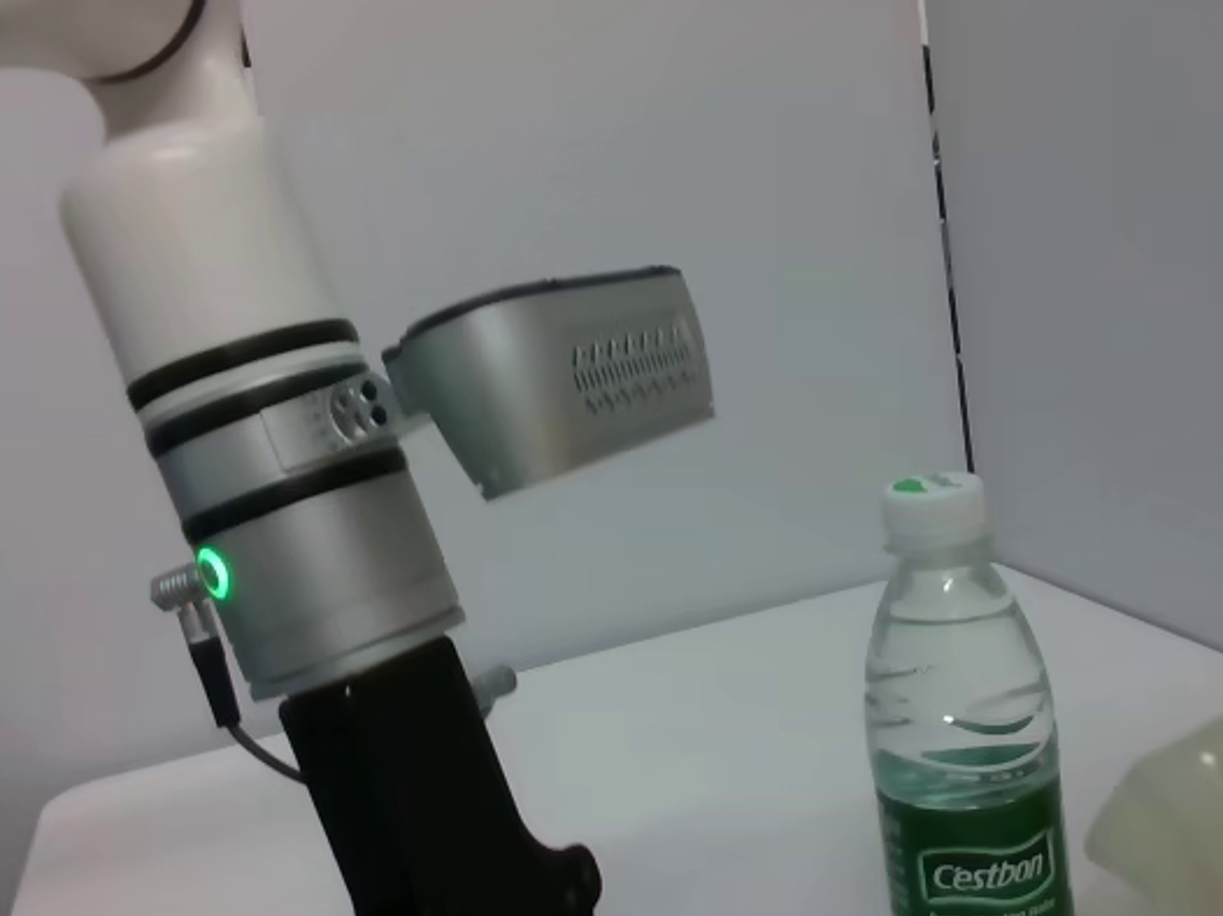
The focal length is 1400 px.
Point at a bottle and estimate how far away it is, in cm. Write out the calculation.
Pixel: (968, 779)
Edge pixels: (874, 765), (1059, 745)
Span in the image = sqrt((1059 - 874)**2 + (765 - 745)**2) = 186 px
True span ~ 5.8 cm
Depth = focal length * true span / span in the image = 1400 * 5.8 / 186 = 43.7 cm
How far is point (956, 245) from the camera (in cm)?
91.3
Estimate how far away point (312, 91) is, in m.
0.787
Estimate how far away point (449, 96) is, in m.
0.808
